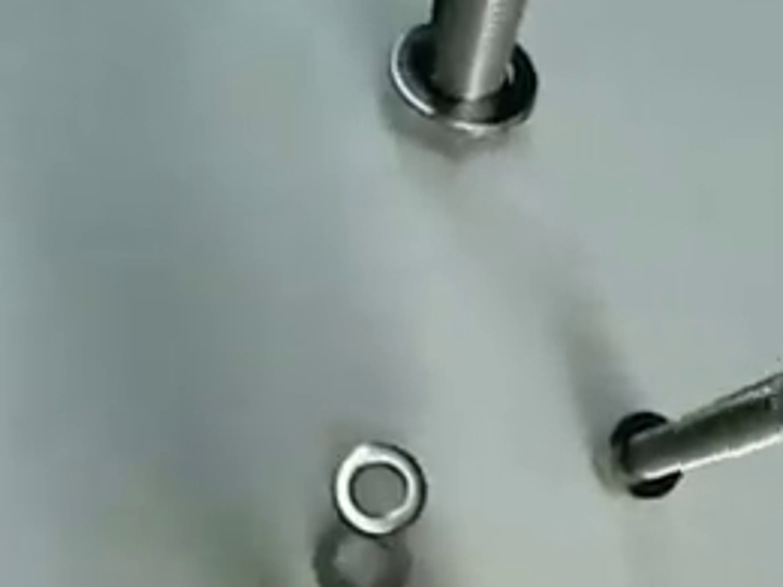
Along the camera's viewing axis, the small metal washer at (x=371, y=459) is 5 in out.
